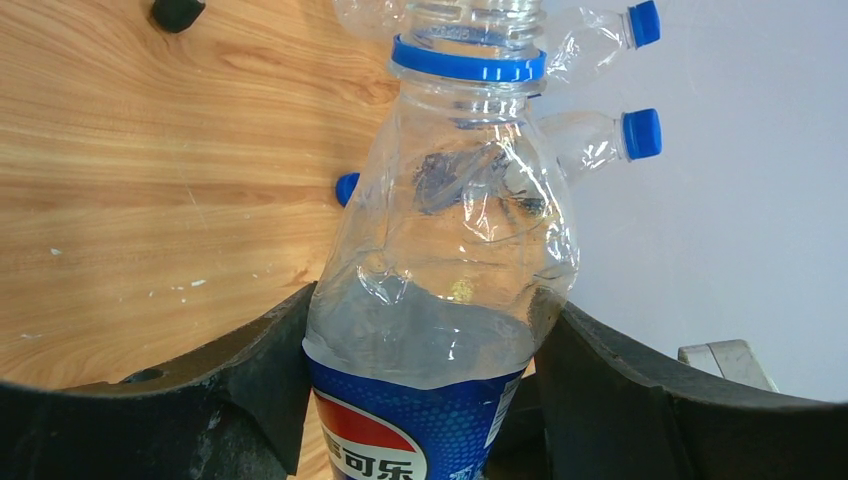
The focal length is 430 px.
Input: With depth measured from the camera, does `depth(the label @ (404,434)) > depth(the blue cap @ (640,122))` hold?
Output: no
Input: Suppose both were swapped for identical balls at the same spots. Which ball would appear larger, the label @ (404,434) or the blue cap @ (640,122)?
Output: the label
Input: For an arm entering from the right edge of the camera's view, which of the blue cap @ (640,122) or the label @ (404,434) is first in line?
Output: the blue cap
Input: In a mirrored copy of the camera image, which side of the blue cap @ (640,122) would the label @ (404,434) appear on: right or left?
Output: right
